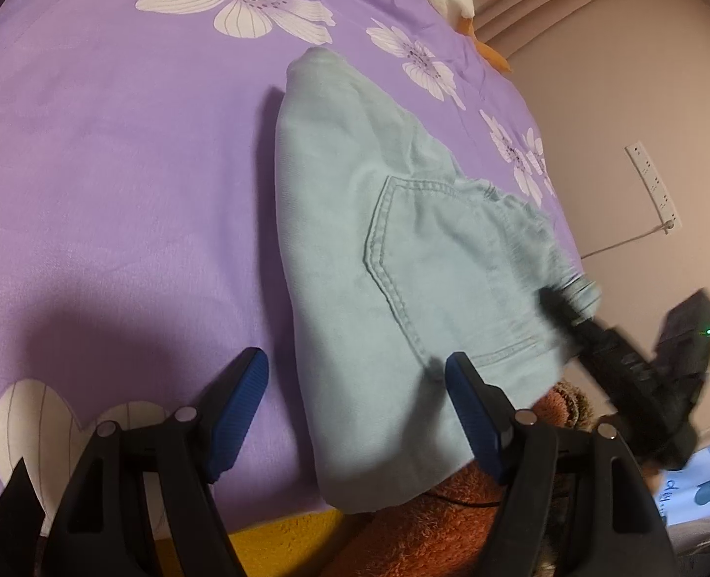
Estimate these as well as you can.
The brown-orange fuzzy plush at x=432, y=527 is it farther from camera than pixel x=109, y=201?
yes
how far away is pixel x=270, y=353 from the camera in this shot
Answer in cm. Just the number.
10.8
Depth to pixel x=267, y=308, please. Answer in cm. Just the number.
11.2
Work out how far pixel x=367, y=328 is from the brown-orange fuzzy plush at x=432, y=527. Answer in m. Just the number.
0.208
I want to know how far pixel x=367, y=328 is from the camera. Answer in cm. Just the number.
10.6
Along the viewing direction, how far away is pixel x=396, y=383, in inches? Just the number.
4.2
